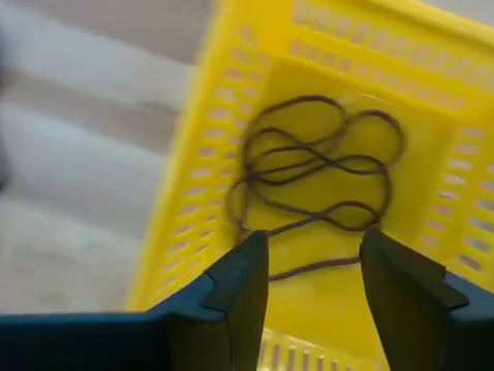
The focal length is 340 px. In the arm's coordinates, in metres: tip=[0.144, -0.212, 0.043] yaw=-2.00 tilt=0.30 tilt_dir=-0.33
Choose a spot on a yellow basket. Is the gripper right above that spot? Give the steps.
Yellow basket: at (488, 96)
Going straight down, the gripper lands at: (313, 218)
Offset right in the picture ≈ 0.064 m
Offset up in the picture ≈ 0.051 m
Picture right, in the arm's axes = (cos(yaw), sin(yaw)) = (cos(-2.00), sin(-2.00)) = (-0.416, -0.909)
Picture up, in the arm's axes = (-sin(yaw), cos(yaw)) = (0.909, -0.416)
Move = offset right · picture right + offset up · picture up = 0.064 · (-0.416, -0.909) + 0.051 · (0.909, -0.416) = (0.020, -0.079) m
New position = tip + move = (0.144, -0.212) + (0.020, -0.079) = (0.164, -0.291) m
Length of the move = √(0.020² + (-0.079)²) = 0.081 m
Lined up (within 0.02 m)? 0.081 ≥ 0.02, so no
